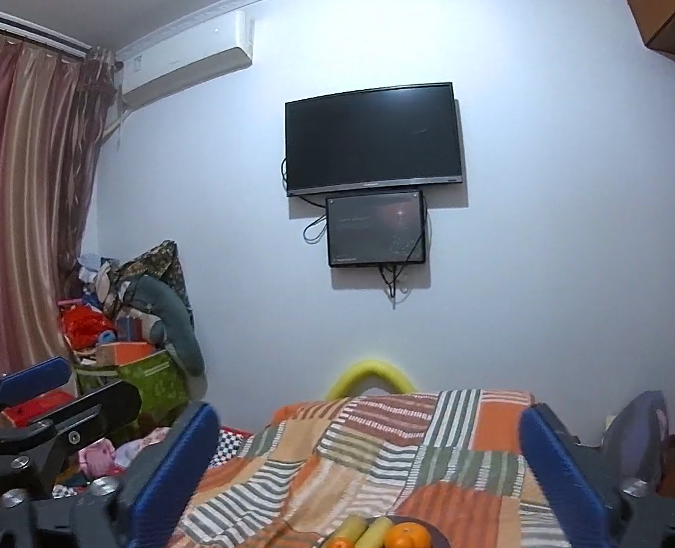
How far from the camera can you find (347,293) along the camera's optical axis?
5.157 ft

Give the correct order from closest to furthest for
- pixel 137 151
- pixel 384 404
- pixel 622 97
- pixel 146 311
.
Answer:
1. pixel 384 404
2. pixel 622 97
3. pixel 146 311
4. pixel 137 151

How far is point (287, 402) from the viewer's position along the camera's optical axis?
66.26 inches

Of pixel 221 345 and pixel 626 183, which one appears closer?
pixel 626 183

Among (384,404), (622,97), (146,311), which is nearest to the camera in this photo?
(384,404)

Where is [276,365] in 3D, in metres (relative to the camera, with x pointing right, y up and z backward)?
(-0.287, -0.419, -1.683)

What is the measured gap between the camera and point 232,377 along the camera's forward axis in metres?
1.754

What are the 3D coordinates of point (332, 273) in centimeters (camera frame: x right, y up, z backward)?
(-2.3, 0.2, -158.6)

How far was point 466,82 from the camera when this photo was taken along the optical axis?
1379 mm

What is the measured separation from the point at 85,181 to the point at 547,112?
240.5 cm

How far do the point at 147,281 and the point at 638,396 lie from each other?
228.9 cm

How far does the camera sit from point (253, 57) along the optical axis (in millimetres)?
1642

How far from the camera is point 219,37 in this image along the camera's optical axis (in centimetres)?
154.4

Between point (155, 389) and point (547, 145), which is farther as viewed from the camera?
point (155, 389)

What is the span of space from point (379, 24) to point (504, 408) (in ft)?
5.417

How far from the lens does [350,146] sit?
145.7 centimetres

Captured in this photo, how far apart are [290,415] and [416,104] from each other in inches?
48.24

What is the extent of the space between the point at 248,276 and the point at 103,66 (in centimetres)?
168.8

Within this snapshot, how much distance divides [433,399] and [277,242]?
1.044 meters

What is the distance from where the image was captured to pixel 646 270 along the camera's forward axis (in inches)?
47.05

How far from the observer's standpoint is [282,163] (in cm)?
162.3

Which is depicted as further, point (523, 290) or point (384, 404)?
point (523, 290)

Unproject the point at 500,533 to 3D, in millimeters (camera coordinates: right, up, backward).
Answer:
(228, -369, -405)
